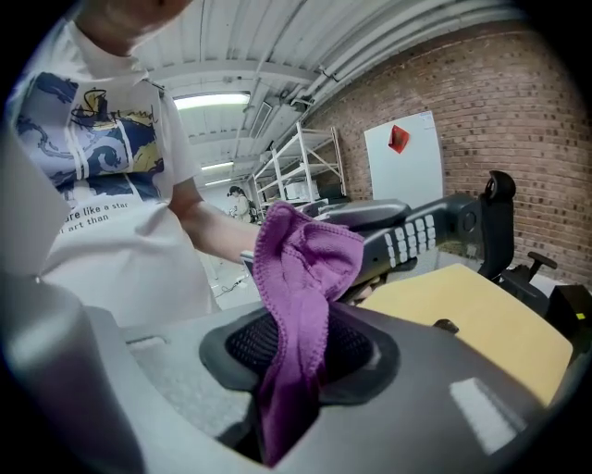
Point column 379, row 296 is at a depth of 419 millimeters.
Looking through the camera, point column 361, row 177 is about 1683 millimeters away.
From the lens, point column 330, row 122 is about 1750 millimeters away.
From the camera's viewpoint, the farther of point column 387, row 300 and point column 323, row 155 is point column 323, row 155.
Point column 397, row 245 is at a depth of 118 millimeters.
The estimated depth of point column 399, row 193 from the camera is 840 millimeters.
